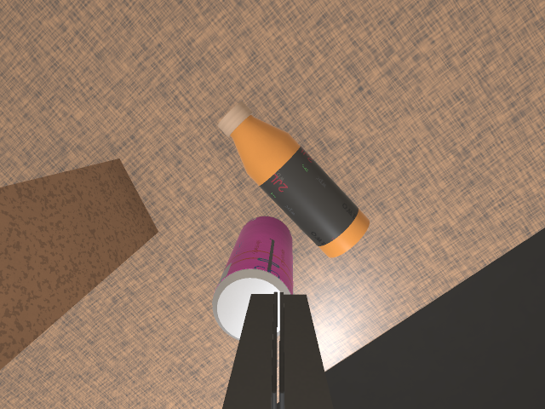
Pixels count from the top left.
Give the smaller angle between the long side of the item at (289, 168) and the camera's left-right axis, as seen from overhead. 46 degrees.
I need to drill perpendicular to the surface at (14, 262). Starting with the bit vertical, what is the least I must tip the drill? 90 degrees.
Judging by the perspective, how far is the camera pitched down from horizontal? 76 degrees.
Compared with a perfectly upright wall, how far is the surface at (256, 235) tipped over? 0 degrees.
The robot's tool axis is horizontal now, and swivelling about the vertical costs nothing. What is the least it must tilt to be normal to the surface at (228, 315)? 90 degrees.
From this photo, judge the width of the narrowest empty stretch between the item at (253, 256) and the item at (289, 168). 1.2 cm.
